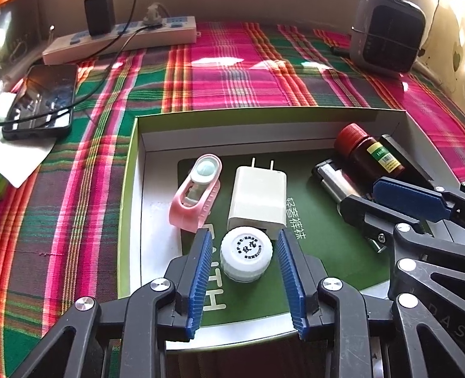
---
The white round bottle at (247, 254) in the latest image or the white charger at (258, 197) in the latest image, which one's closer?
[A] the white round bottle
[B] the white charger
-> A
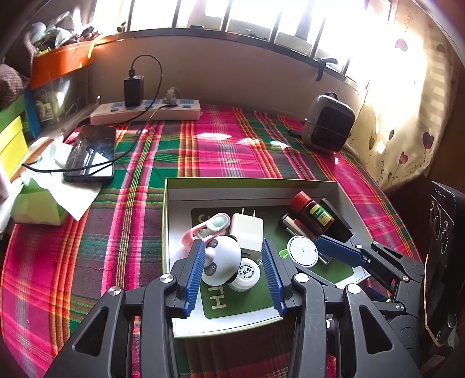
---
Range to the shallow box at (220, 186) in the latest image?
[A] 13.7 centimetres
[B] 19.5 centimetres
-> B
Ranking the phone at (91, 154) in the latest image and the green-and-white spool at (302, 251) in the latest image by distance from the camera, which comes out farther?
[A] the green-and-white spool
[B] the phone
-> B
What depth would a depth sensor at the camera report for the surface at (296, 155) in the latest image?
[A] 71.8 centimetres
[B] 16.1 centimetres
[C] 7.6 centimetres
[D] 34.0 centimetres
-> D
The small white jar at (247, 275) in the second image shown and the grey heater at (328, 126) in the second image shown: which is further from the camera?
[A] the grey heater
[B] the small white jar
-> A
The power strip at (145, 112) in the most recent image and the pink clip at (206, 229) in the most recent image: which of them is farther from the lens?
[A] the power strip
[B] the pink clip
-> A
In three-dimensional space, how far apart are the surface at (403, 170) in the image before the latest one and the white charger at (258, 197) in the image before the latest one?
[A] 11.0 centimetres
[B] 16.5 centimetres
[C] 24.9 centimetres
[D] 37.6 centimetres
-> A
